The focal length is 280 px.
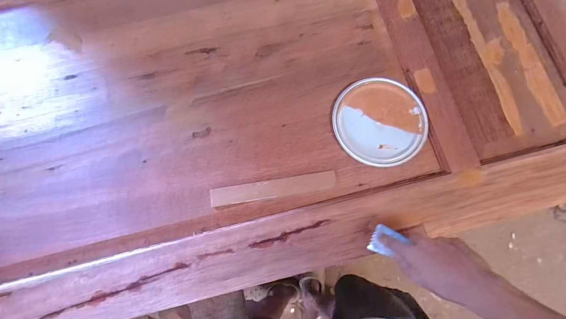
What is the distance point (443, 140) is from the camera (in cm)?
54.2

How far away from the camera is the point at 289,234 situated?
50.9cm

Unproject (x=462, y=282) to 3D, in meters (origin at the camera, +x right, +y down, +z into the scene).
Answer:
(0.231, 0.158, 0.366)

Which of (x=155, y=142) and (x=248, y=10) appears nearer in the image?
(x=155, y=142)

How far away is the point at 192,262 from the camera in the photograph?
50.2 centimetres

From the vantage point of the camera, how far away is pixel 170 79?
587 millimetres

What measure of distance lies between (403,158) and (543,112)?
301 millimetres

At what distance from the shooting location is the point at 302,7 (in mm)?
612

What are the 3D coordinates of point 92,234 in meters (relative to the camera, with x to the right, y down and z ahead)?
(-0.350, 0.137, 0.525)

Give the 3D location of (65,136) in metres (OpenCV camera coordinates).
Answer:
(-0.431, -0.046, 0.568)

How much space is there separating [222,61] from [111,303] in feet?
1.605

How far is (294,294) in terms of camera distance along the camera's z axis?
1.228 m

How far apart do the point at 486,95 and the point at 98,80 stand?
2.622ft

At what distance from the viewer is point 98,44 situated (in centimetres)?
62.9

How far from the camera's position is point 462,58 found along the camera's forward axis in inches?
23.15

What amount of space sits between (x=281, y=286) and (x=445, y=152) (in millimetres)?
926

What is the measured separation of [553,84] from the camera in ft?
1.873

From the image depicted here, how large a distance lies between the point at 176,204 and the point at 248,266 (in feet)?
0.579

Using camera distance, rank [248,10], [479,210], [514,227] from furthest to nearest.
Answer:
[514,227] > [248,10] > [479,210]

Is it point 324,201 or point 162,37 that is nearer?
point 324,201

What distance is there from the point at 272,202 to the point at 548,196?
19.46 inches

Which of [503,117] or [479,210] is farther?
[503,117]

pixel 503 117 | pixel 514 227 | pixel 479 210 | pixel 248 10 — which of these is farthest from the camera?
pixel 514 227
